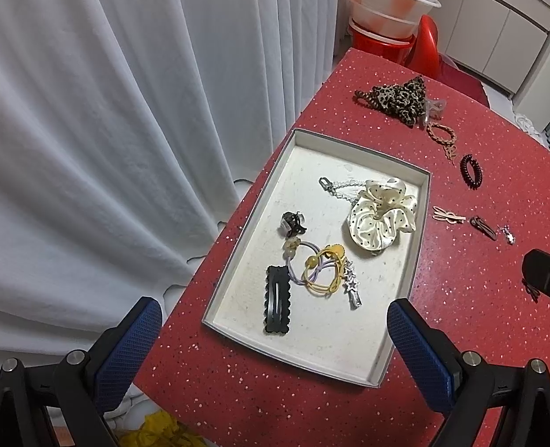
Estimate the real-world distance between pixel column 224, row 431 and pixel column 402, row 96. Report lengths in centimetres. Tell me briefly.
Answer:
Between pixel column 224, row 431 and pixel column 402, row 96, the distance is 56.9 centimetres.
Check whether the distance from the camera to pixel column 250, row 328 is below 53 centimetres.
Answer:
Yep.
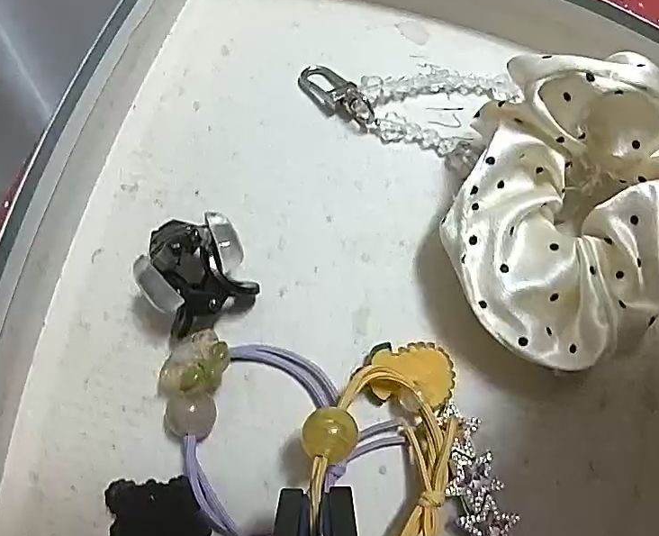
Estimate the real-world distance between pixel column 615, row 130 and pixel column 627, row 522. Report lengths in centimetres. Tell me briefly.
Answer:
Between pixel column 615, row 130 and pixel column 627, row 522, the distance is 11.7 centimetres.
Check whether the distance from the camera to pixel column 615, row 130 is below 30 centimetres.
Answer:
Yep.
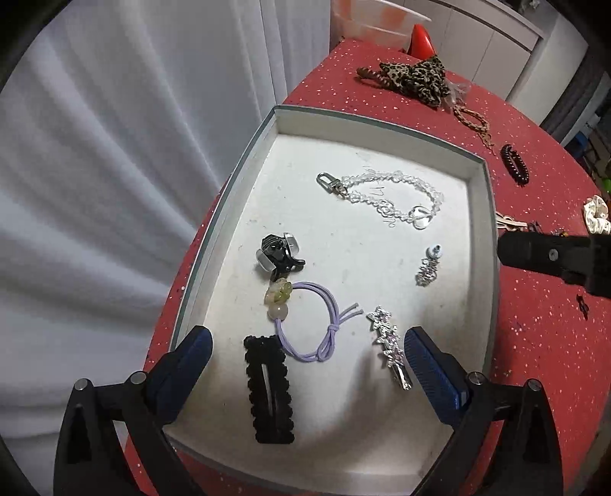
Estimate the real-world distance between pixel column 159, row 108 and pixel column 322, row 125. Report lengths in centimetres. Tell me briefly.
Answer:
Between pixel column 159, row 108 and pixel column 322, row 125, the distance is 26.2 centimetres.
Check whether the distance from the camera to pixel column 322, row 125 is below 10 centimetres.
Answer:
Nope.
